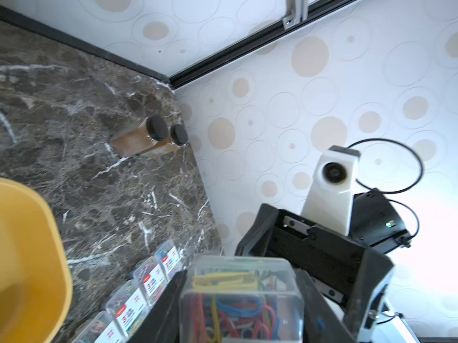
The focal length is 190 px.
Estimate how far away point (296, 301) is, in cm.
7.1
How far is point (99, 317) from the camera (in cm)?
26.9
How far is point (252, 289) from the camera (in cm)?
7.4
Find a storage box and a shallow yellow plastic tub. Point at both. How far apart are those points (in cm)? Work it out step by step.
Storage box: pixel (240, 300), depth ≈ 7.0 cm
Shallow yellow plastic tub: pixel (19, 285), depth ≈ 21.4 cm
Gap across the image ≈ 25.7 cm
Depth gap = 21.4 − 7.0 = 14.4 cm
Distance = √(gap across the image² + depth gap²) = √(25.7² + 14.4²) = 29.5 cm
